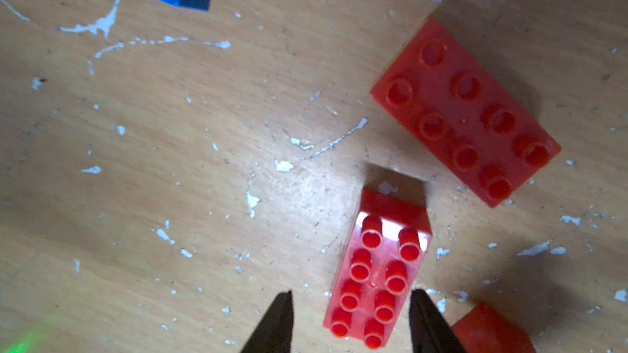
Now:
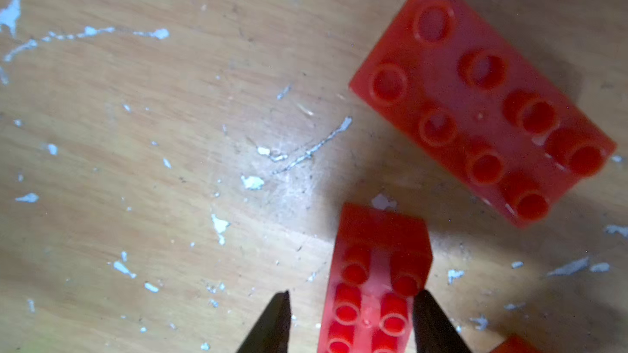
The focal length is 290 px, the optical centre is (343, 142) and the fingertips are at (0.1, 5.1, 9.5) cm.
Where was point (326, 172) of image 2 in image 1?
[344, 161]
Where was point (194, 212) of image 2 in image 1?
[232, 189]
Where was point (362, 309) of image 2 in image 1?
[371, 272]
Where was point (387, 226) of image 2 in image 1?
[392, 208]
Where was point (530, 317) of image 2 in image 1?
[502, 292]
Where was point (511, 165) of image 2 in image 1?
[485, 157]
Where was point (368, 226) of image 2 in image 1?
[376, 206]
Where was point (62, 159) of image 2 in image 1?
[128, 138]
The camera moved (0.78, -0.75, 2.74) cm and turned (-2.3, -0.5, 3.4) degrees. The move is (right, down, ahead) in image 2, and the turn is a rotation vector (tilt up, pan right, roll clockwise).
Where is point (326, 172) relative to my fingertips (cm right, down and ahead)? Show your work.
In image 1: (344, 161)
Lens distortion: small
Corrected for the turn = (344, 161) rotated by (2.3, 0.5, -3.4) degrees = (347, 149)
Parallax in y = 149 - 172 = -23 px
Pixels from centre = 149 - 142 = 7 px
Depth = (focal length * move down - pixels from centre * move ahead) / parallax = (290 * (-0.75) - 7 * 2.74) / (-23) = (-217.5 - 19.18) / (-23) = -236.68 / (-23) = 10.3 cm
Right of the camera = (x - centre x) * depth / focal length = (326 - 343) * 10.3 / 290 = -0.6 cm
Down from the camera = (y - centre y) * depth / focal length = (172 - 142) * 10.3 / 290 = 1.1 cm
From the fingertips = (right, down, depth) - fingertips = (-0.6, 1.1, 10.3) - (0.1, 5.1, 9.5) = (-0.7, -4.0, 0.8) cm
Is that point where the fingertips would close? no
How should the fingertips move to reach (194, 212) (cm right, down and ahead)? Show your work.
In image 1: (232, 189)
Lens distortion: small
Corrected for the turn = (232, 189) rotated by (2.3, 0.5, -3.4) degrees = (238, 183)
Parallax in x = 238 - 194 = 44 px
Pixels from centre = 238 - 343 = -105 px
Depth = (focal length * move right - pixels from centre * move ahead) / parallax = (290 * 0.78 - (-105) * 2.74) / 44 = (226.2 - (-287.7)) / 44 = 513.9 / 44 = 11.7 cm
Right of the camera ~ -6.0 cm
Down from the camera ~ 2.6 cm
From the fingertips = (right, down, depth) - fingertips = (-6.0, 2.6, 11.7) - (0.1, 5.1, 9.5) = (-6.1, -2.5, 2.2) cm
Is that point where the fingertips would close? no
